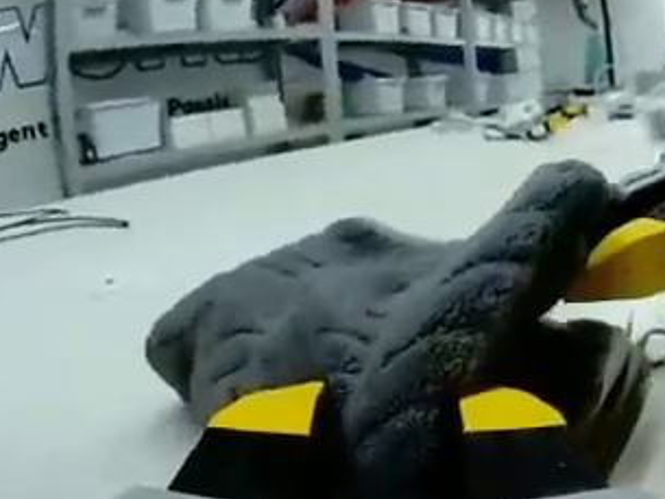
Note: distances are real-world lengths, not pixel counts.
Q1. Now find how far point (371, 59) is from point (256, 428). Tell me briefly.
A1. As the crow flies, point (256, 428) to point (371, 59) is 3.74 m.

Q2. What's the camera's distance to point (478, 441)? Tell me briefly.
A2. Point (478, 441) lies at roughly 0.09 m from the camera.

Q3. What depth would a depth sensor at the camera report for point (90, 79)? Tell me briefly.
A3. Point (90, 79) sits 2.19 m from the camera.

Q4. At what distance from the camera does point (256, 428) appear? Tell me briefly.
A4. Point (256, 428) appears at a camera distance of 0.10 m.

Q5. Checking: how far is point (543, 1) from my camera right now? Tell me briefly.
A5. The camera's distance to point (543, 1) comes out to 4.80 m.

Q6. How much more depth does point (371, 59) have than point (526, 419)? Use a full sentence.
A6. The depth of point (371, 59) exceeds that of point (526, 419) by 3.39 m.

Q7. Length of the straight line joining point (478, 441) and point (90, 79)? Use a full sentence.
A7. A straight line from point (478, 441) to point (90, 79) would be 2.69 m long.

